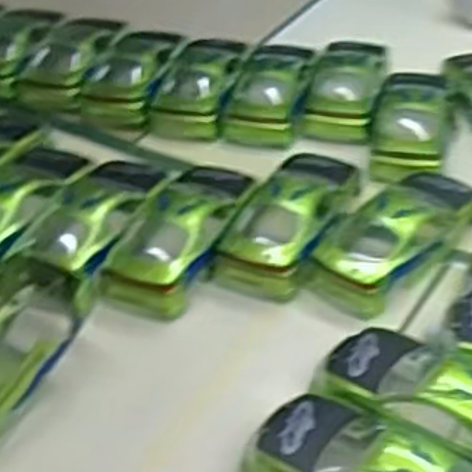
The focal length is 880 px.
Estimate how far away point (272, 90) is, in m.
0.624
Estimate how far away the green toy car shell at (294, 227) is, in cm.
52.4
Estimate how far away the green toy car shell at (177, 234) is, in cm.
51.7
